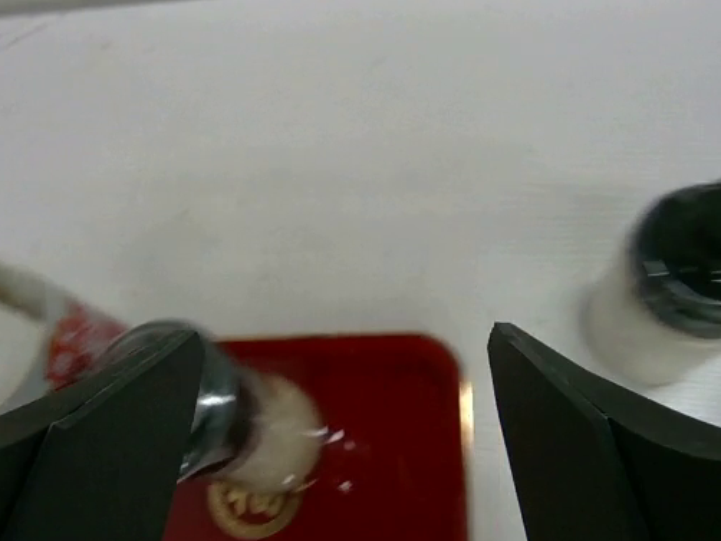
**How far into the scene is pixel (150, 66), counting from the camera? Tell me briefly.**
That's 46.4 cm.

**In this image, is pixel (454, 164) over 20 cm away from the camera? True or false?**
true

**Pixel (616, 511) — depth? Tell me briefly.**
The depth is 7.6 cm.

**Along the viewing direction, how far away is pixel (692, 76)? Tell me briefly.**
It's about 36.2 cm away.

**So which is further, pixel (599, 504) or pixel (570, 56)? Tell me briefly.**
Farther: pixel (570, 56)

